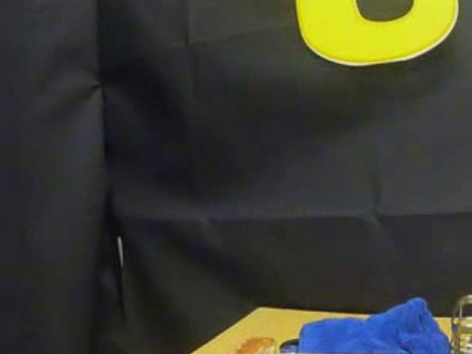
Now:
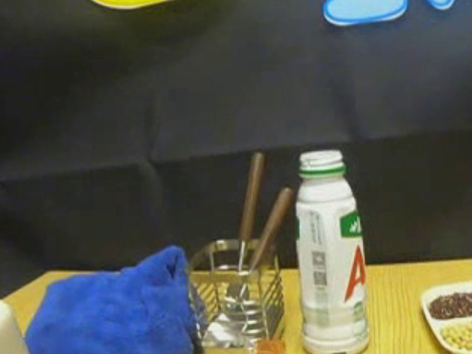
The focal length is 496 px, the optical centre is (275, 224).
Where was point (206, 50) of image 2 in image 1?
[436, 112]
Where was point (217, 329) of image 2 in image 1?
out of view
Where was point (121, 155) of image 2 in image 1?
[349, 204]
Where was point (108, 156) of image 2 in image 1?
[335, 204]
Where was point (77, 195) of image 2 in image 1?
[300, 239]
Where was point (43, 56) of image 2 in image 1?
[266, 103]
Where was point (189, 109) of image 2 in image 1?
[420, 166]
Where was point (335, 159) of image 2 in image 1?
out of view
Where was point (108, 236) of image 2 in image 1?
[327, 278]
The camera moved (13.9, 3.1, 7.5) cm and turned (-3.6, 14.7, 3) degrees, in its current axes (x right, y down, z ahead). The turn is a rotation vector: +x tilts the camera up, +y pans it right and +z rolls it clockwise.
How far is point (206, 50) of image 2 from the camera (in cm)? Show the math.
In image 1: (436, 112)
Lens distortion: too large to triangulate
Depth ≈ 63.3 cm
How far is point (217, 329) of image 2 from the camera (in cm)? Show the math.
In image 1: out of view, so can't triangulate
Depth ≈ 43.8 cm
